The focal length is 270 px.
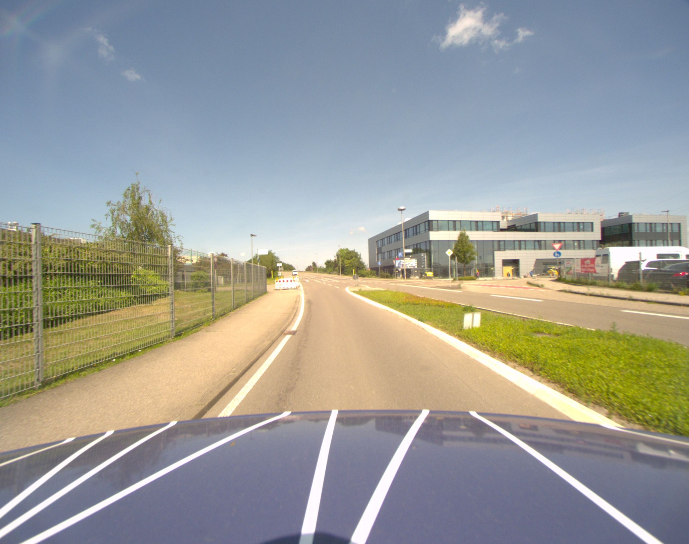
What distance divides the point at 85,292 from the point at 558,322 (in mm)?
14242

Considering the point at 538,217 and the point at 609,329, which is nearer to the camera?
the point at 609,329

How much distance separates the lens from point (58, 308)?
6558 mm

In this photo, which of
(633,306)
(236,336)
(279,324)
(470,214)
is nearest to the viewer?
(236,336)

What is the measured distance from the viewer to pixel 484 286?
23.7 m

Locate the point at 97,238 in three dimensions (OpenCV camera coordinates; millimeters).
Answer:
(-16983, -2302, 17885)

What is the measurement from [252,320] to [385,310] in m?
5.29

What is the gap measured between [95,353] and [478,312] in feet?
35.8

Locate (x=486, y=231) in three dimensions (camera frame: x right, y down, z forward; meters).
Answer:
(31.32, -8.97, 60.94)

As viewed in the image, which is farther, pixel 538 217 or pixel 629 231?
pixel 629 231

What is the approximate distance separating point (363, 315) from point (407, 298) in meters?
4.51

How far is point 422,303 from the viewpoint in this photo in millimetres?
12015

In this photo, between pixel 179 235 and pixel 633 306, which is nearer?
pixel 633 306

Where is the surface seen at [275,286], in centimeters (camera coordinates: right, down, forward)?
(-900, 197, 3447)

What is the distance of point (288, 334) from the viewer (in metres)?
7.64

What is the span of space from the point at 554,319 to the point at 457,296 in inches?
298

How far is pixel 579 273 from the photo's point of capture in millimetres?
20545

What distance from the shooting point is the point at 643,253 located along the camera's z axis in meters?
17.7

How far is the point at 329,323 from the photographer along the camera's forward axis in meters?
9.01

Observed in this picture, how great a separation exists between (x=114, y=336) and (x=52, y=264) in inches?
148

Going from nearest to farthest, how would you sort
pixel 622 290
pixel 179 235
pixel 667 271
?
pixel 667 271
pixel 622 290
pixel 179 235

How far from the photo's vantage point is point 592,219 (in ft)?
221

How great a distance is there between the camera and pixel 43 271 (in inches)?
303
